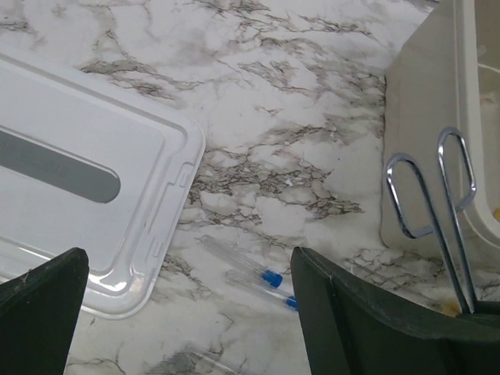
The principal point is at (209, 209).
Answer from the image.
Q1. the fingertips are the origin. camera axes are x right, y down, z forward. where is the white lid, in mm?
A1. [-168, -61, 185]

